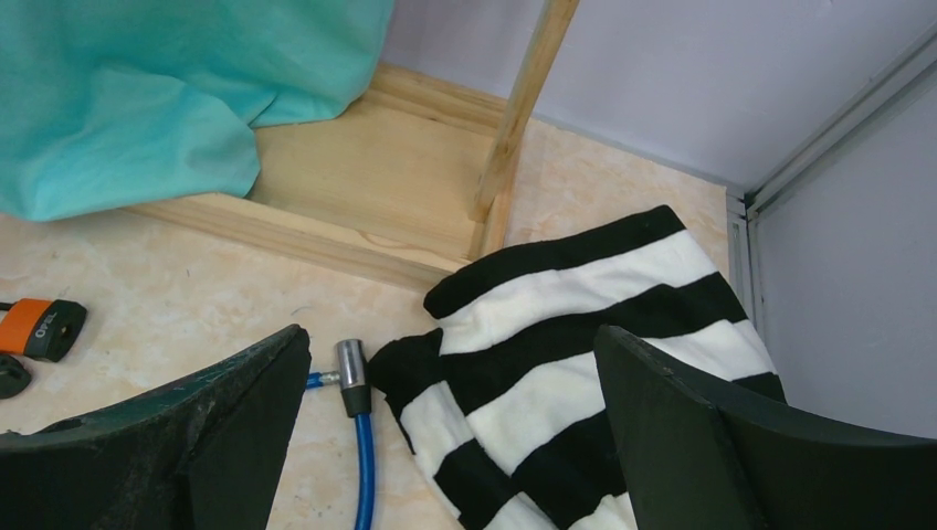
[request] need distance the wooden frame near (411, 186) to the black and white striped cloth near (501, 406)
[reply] Going straight from the wooden frame near (411, 186) to the black and white striped cloth near (501, 406) covers 248 millimeters.
